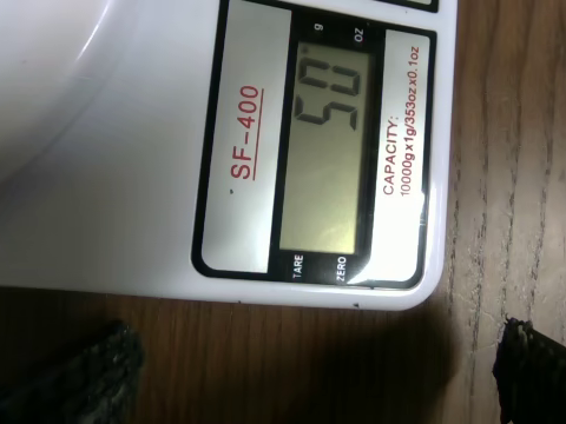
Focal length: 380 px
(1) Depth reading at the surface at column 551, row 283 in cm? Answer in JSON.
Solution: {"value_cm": 10.8}
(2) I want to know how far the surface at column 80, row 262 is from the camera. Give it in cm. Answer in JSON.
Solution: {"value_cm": 8.9}
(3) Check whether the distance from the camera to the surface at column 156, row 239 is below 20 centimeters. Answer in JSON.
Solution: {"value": true}
